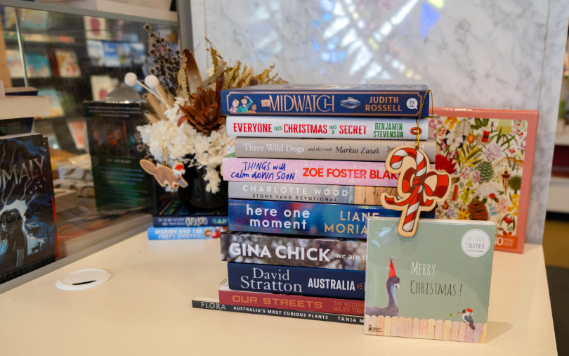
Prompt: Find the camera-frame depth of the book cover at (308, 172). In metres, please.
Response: Approx. 0.587 m.

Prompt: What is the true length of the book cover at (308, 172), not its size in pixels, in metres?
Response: Approx. 0.220 m.

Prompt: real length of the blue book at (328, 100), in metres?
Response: Approx. 0.212 m.

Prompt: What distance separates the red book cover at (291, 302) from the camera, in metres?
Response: Approx. 0.600 m.

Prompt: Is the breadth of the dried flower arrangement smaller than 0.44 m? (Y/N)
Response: Y.

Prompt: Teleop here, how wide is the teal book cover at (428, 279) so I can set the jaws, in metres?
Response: Approx. 0.125 m.

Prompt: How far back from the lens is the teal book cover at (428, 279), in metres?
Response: Approx. 0.547 m.

